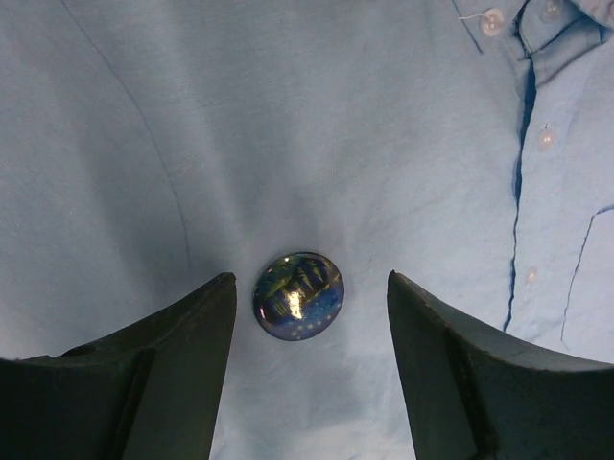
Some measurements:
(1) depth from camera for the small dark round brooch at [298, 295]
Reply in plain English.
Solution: Maybe 0.170 m.
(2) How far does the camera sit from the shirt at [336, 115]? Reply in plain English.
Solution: It's 0.152 m away.
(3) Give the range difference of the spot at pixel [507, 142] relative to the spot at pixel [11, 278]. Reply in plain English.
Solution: Roughly 0.073 m.
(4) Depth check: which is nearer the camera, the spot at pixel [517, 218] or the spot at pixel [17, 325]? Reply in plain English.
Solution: Going with the spot at pixel [17, 325].
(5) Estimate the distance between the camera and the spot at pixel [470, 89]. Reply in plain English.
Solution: Roughly 0.174 m.
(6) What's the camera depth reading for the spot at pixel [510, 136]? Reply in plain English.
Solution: Looks like 0.192 m.
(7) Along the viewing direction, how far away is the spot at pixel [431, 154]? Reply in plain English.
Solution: It's roughly 0.178 m from the lens.
